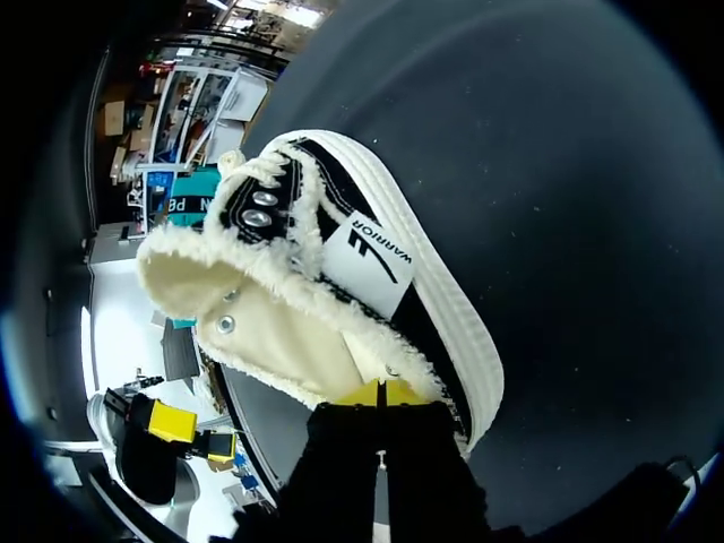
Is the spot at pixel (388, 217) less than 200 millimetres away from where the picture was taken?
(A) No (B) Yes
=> (B)
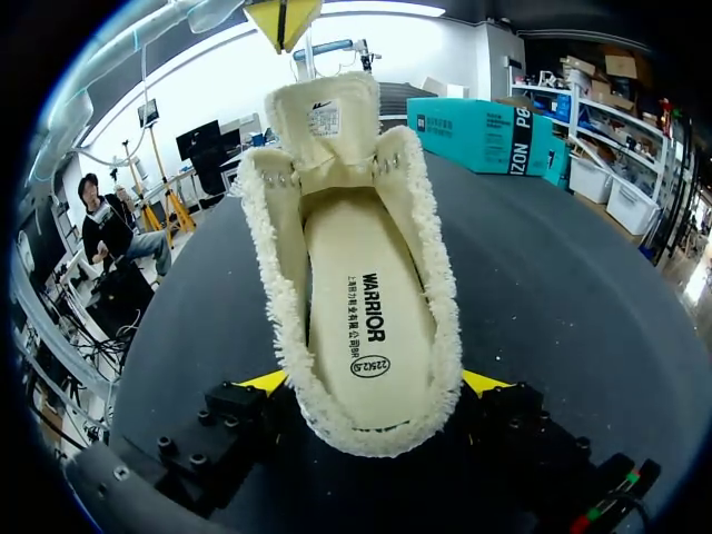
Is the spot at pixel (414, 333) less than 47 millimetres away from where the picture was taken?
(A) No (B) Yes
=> (A)
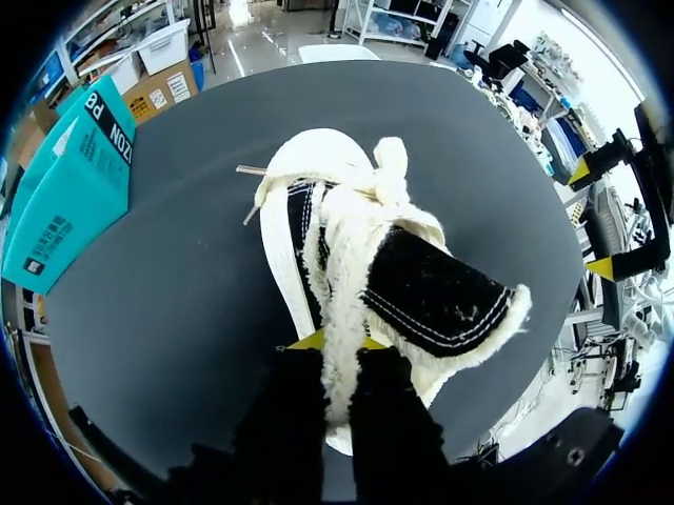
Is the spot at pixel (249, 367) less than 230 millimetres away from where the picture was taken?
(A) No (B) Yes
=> (B)
